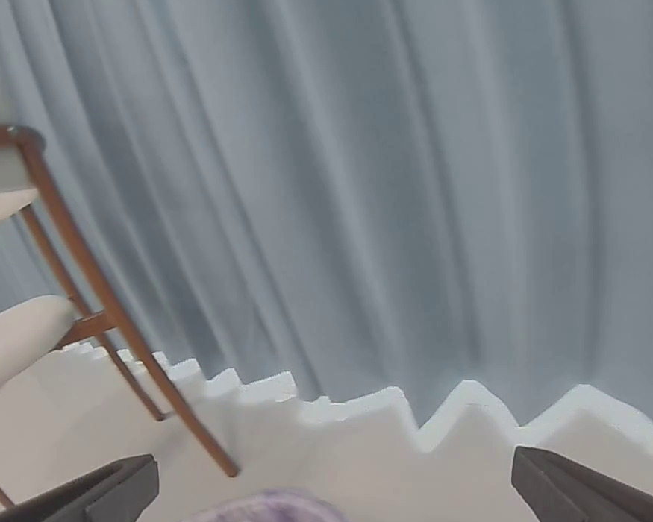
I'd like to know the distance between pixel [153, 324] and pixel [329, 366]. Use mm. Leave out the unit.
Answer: 551
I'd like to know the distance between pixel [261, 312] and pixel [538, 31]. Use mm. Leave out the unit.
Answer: 595
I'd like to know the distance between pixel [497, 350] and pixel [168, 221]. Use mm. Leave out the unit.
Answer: 637
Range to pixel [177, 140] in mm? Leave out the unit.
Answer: 663
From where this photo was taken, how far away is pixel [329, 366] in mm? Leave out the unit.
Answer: 721
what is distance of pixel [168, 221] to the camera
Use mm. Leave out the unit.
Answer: 730
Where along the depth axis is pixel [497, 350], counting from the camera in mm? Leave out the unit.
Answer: 553
